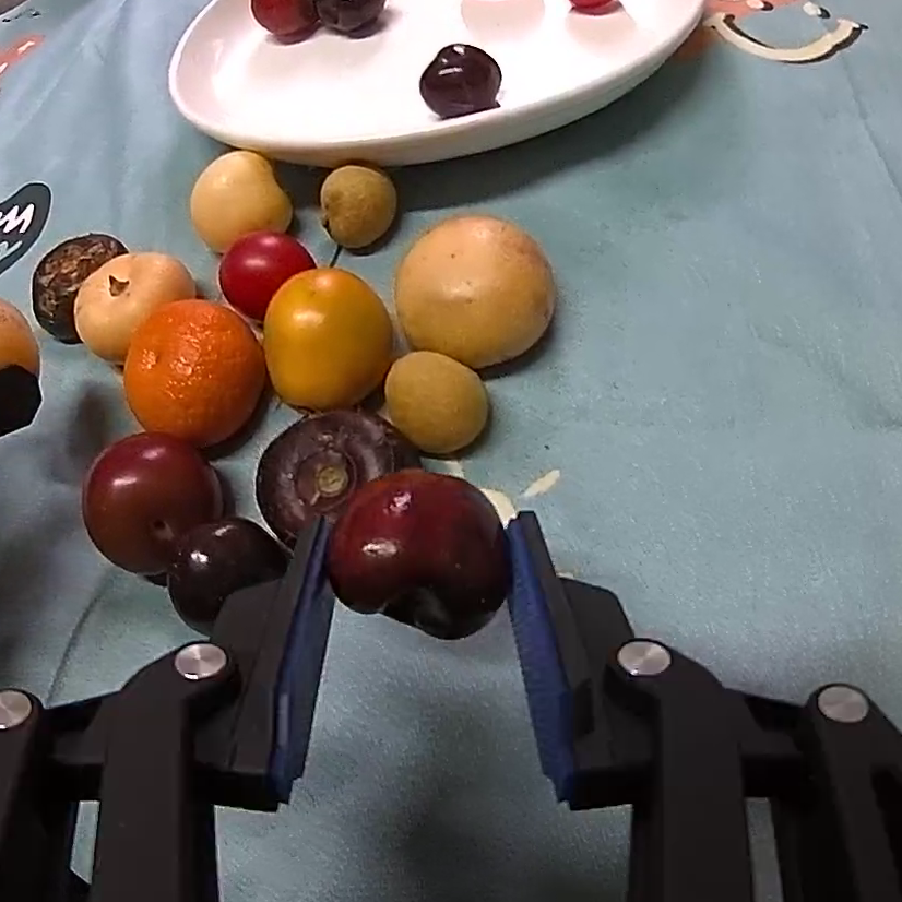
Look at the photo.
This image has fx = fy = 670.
* **estimated width of the yellow tomato:** 3.6 cm
* **the white oval plate or the dark red plum nearer camera:** The dark red plum
* **the tangerine camera depth:** 18.1 cm
